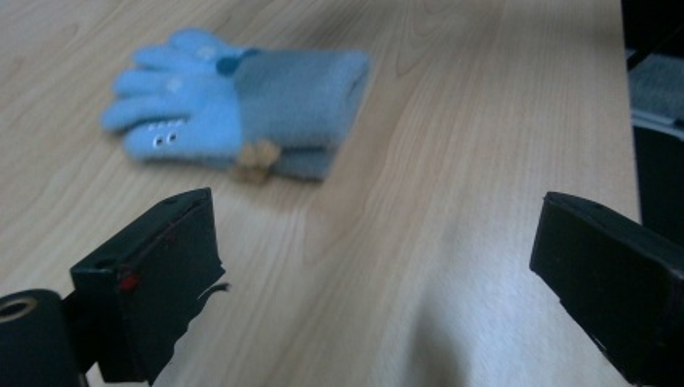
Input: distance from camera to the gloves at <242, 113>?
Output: Depth: 16 cm.
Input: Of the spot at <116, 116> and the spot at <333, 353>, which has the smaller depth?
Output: That would be the spot at <333, 353>.
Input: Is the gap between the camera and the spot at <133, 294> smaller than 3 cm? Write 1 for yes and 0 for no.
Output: 0
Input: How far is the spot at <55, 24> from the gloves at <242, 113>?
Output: My estimate is 19 cm.
